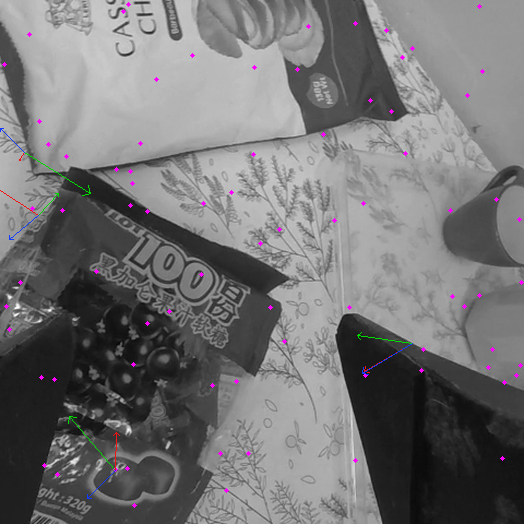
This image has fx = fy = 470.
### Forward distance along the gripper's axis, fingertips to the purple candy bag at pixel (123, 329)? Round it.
0.03 m

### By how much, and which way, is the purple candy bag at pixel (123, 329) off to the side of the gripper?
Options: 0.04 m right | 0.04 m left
0.04 m left

